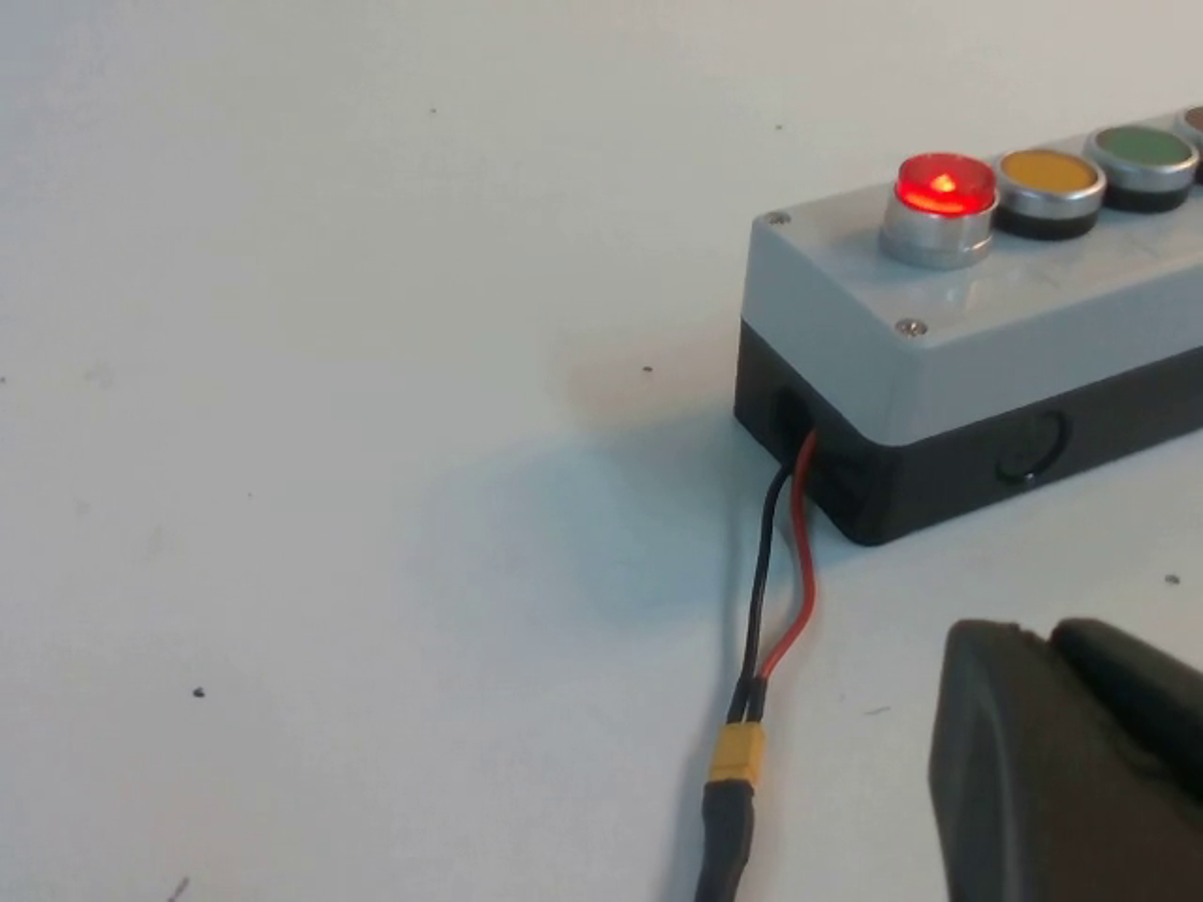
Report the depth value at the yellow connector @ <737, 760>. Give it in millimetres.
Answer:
248 mm
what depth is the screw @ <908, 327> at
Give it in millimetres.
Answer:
269 mm
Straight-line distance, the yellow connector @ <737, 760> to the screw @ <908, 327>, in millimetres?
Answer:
108 mm
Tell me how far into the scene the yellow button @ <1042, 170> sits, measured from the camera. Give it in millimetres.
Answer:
299 mm
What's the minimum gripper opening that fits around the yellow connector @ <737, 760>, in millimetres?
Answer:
11 mm
